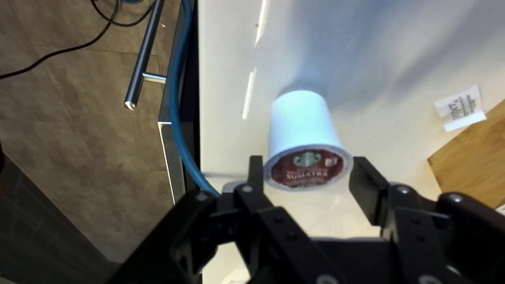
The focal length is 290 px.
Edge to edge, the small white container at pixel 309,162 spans 3.9 cm.
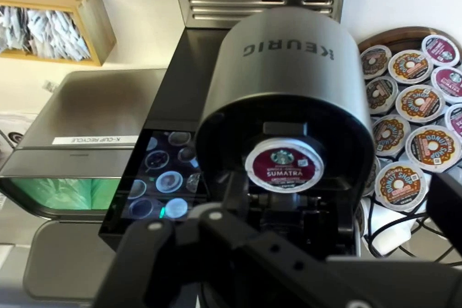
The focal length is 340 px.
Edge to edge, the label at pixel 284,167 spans 4.1 cm.
